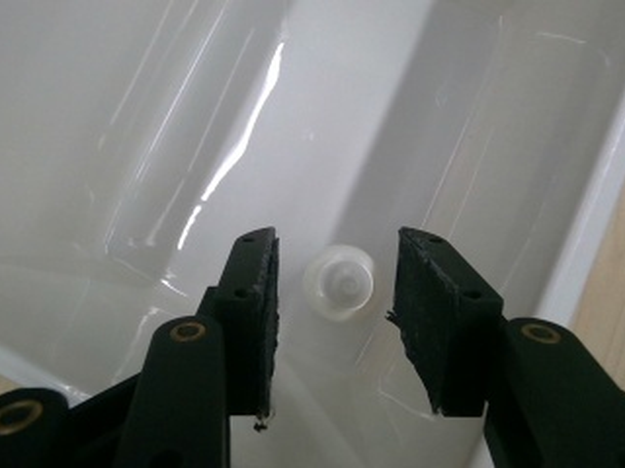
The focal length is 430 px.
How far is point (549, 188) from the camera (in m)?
0.225
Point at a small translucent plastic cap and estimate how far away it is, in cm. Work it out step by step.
Position in the image: (338, 270)
Edges: (314, 308), (366, 255)
Size in pixels = √((366 − 314)² + (308 − 255)²) = 74 px
Actual size ≈ 3.9 cm
Distance from the camera = focal length × actual size / size in pixels = 430 × 3.9 / 74 = 22.7 cm
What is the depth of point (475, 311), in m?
0.073
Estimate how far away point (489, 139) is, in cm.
22.9
